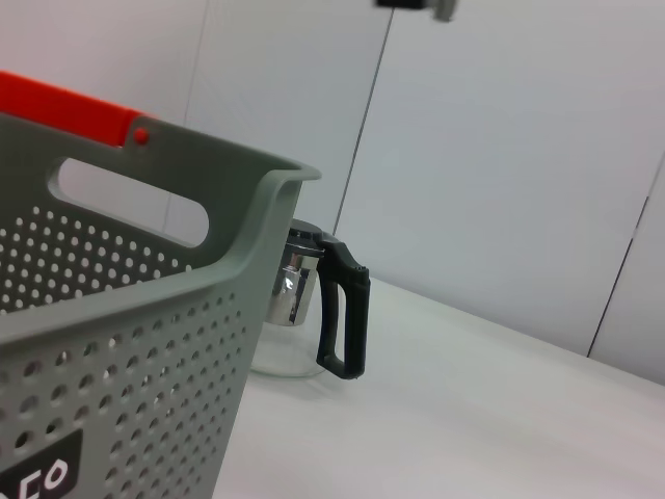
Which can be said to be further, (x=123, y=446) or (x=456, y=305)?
(x=456, y=305)

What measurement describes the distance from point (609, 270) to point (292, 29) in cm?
48.9

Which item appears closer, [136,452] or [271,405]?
[136,452]

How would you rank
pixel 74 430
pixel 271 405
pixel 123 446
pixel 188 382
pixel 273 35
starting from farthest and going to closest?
1. pixel 273 35
2. pixel 271 405
3. pixel 188 382
4. pixel 123 446
5. pixel 74 430

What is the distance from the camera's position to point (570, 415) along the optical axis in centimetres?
60.7

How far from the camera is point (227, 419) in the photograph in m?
0.30

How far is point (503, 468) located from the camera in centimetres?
47.3

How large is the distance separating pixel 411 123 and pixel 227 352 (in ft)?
2.15

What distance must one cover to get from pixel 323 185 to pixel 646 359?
0.48m

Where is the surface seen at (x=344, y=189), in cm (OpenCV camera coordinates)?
(2.7, -9.3, 91.1)

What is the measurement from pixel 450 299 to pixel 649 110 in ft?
1.12

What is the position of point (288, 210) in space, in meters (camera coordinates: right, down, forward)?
(-0.017, -0.019, 0.278)

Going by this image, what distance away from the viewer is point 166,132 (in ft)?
1.14

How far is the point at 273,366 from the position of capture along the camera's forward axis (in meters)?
0.52

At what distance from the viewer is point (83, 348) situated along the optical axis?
0.586ft

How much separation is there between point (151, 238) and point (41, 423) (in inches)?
7.57

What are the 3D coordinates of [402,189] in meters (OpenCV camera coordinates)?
(0.107, -0.090, 0.886)

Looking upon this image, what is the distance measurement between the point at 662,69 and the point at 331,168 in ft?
1.37

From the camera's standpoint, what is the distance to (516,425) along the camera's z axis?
55.2cm

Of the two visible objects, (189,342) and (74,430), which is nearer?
(74,430)

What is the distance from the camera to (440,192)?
2.846 feet

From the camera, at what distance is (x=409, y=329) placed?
2.410 feet

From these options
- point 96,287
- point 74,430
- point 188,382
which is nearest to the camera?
point 74,430
